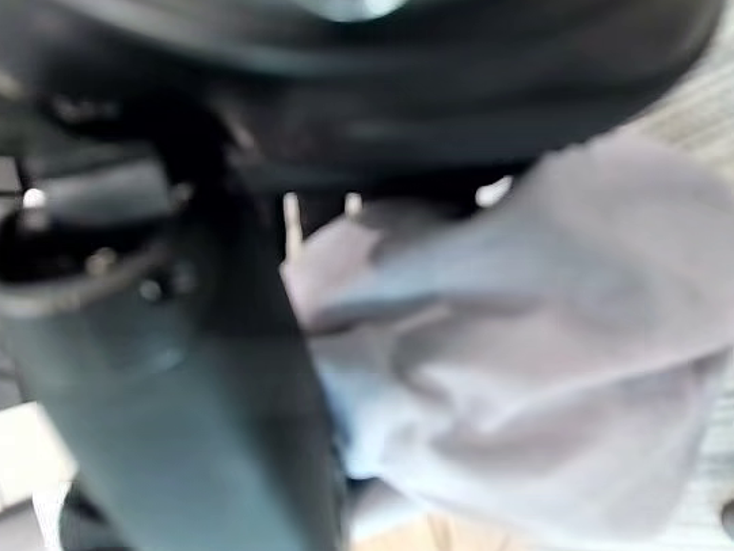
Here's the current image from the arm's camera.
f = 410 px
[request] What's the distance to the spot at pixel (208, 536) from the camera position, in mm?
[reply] 77 millimetres
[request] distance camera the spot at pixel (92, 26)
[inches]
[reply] 1.9 inches
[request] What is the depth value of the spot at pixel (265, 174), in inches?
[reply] 2.6 inches
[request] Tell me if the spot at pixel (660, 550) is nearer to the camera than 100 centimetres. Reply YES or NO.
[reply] YES
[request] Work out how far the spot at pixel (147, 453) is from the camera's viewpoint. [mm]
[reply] 67 millimetres
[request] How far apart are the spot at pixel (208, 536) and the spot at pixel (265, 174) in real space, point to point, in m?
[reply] 0.067 metres
